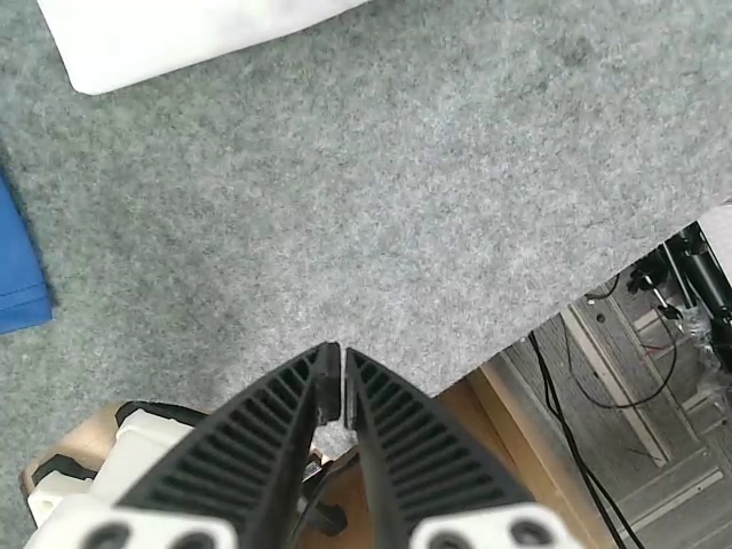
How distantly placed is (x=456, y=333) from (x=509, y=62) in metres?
0.13

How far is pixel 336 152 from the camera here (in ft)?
0.75

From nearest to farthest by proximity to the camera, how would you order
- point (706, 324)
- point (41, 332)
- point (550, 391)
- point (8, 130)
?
point (8, 130) < point (41, 332) < point (706, 324) < point (550, 391)

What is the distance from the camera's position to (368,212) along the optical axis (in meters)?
0.24

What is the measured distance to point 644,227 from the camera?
0.25m

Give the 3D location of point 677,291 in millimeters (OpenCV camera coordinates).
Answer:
(583, 30, 1003)

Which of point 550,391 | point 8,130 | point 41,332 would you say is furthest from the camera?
point 550,391

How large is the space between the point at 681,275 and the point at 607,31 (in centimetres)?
90.0

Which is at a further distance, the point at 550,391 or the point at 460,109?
the point at 550,391

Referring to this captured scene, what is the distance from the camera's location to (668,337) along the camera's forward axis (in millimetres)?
1118

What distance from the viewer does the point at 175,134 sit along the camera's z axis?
0.22 meters

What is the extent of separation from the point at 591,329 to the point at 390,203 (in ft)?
3.24

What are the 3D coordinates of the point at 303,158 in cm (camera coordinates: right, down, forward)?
(-3.2, -5.2, 22.7)

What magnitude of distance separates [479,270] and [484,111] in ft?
0.24

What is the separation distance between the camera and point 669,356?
3.723 ft

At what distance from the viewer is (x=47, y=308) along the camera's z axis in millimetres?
229

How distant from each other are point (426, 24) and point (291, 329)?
0.490ft

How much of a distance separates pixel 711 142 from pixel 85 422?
1.088ft

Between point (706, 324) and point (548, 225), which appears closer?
point (548, 225)

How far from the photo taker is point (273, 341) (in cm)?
25.1

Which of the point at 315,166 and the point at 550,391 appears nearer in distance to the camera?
the point at 315,166

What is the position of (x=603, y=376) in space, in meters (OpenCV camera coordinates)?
(0.501, 0.225, 1.145)

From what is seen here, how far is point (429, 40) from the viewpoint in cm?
21.9
